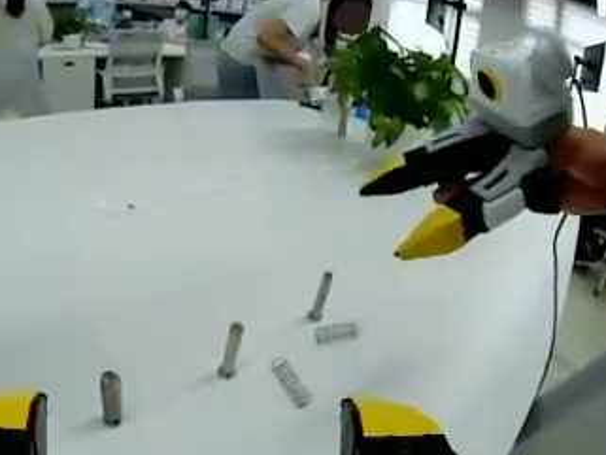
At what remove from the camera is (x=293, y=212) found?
66.5cm

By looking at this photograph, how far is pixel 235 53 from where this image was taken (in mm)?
1717

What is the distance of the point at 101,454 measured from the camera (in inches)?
9.22

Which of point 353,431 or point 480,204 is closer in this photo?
point 353,431

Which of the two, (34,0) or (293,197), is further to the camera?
(34,0)

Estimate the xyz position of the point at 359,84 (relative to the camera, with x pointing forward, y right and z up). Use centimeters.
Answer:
(88.4, 14.3, 32.7)

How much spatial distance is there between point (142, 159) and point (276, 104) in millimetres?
824

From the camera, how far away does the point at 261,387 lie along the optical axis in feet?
1.107

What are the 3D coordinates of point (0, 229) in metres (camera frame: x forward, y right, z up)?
(0.428, -0.404, -0.005)

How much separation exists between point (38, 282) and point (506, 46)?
0.503 m

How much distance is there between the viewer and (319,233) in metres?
0.618

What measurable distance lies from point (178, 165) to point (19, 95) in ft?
2.596

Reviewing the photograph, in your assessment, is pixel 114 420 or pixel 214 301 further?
pixel 214 301

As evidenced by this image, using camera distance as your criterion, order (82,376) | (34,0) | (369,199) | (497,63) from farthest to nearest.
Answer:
(34,0) → (369,199) → (82,376) → (497,63)

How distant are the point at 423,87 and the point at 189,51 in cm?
204.1

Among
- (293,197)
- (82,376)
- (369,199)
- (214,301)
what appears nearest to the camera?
(82,376)

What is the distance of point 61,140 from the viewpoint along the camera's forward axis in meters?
0.760

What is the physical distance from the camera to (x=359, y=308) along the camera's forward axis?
474 millimetres

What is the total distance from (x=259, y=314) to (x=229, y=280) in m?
0.065

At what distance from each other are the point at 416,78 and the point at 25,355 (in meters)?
0.884

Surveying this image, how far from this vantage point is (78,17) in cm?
282.1

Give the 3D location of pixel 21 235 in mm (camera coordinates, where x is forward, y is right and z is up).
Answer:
(433, -368, -12)

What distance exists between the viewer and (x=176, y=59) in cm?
303.5
